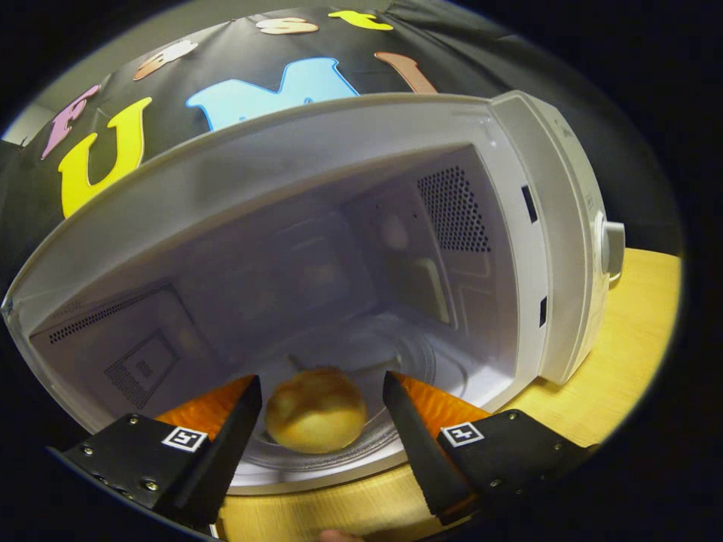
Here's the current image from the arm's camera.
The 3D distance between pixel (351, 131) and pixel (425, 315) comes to 19.7 cm.
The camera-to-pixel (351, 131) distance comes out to 8.0 cm.
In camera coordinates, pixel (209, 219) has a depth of 7.1 cm.
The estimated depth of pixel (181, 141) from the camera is 30.1 cm.
